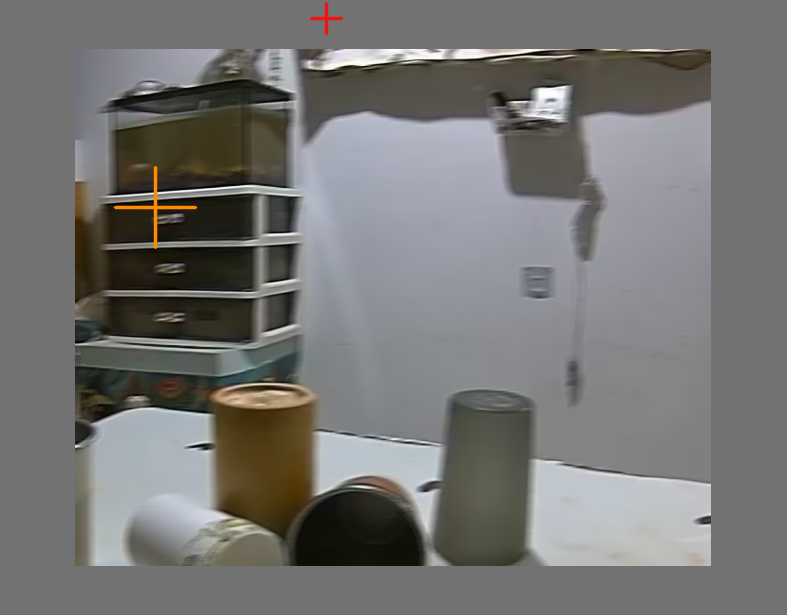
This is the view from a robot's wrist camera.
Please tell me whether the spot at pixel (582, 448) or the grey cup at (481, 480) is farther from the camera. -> The spot at pixel (582, 448)
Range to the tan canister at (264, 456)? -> 0.43 meters
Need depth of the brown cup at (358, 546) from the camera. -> 0.40 meters
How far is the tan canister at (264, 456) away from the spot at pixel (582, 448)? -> 0.97 meters
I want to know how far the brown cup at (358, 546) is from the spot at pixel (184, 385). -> 0.85 meters
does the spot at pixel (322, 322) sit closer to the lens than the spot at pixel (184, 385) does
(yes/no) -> No
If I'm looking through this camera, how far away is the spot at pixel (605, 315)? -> 1.25 meters
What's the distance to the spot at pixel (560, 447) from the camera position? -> 1.29 meters
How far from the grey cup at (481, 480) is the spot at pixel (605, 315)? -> 0.85 meters
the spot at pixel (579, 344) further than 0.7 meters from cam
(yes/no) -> Yes
